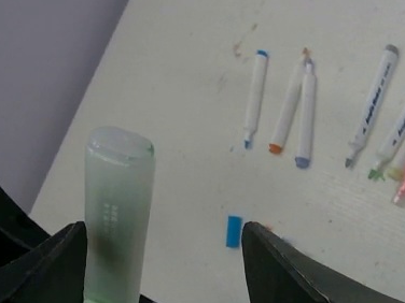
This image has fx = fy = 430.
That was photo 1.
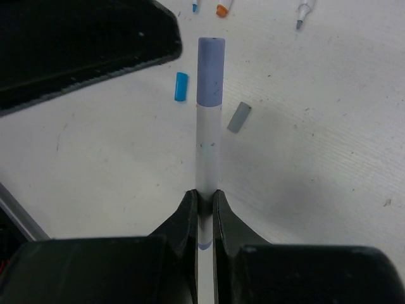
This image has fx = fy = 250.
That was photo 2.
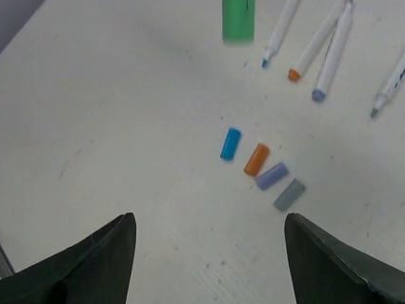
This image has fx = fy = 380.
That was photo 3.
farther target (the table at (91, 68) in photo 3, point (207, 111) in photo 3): The table at (91, 68) in photo 3.
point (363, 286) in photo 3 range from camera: 8 cm.
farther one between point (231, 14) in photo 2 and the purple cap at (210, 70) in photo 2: Point (231, 14) in photo 2.
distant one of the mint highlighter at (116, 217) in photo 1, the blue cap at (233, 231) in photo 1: The blue cap.
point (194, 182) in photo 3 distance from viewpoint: 38 cm.
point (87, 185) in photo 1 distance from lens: 13 cm.
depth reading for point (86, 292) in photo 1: 16 cm.
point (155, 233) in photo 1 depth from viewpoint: 49 cm.
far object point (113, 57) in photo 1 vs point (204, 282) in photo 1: Point (113, 57) in photo 1.
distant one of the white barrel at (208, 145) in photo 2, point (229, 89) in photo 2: Point (229, 89) in photo 2.
